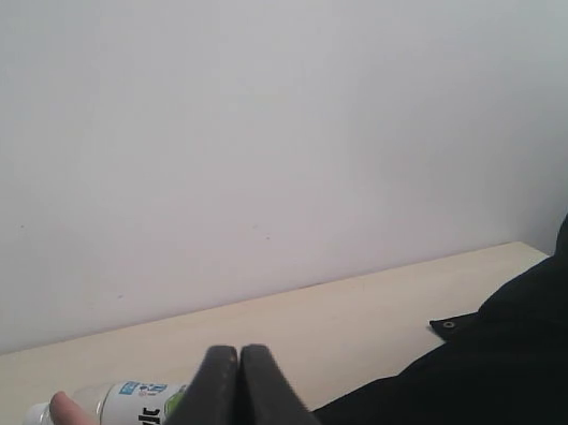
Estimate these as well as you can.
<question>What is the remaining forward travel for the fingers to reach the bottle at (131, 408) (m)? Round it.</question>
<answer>0.25</answer>
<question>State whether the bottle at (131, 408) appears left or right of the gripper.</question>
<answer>left</answer>
